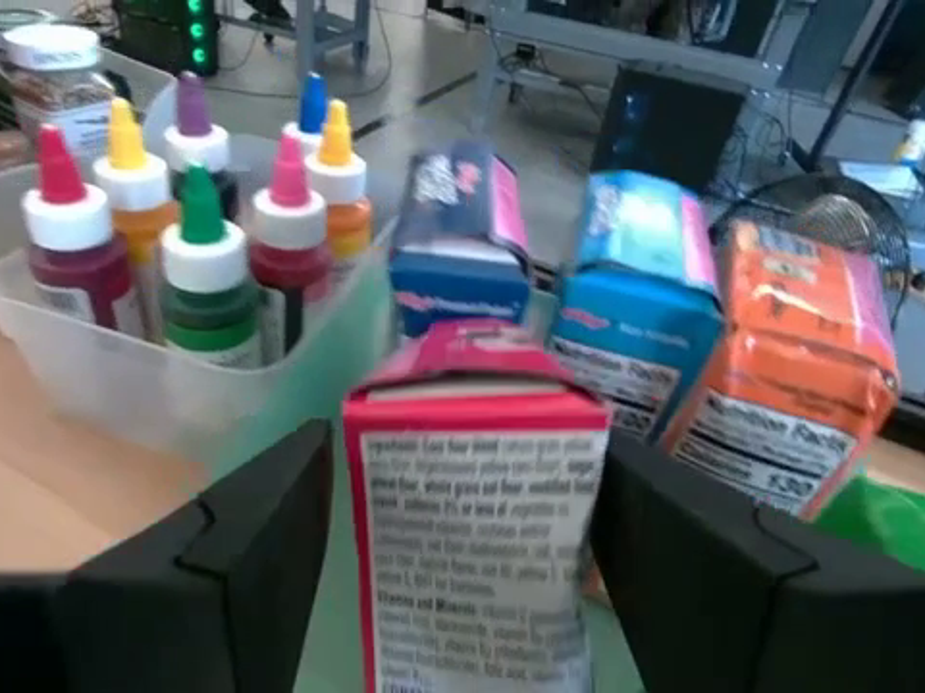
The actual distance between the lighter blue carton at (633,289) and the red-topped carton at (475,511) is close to nine centimetres.
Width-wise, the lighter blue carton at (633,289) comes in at four centimetres.
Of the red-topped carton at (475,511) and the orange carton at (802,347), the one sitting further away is the orange carton.
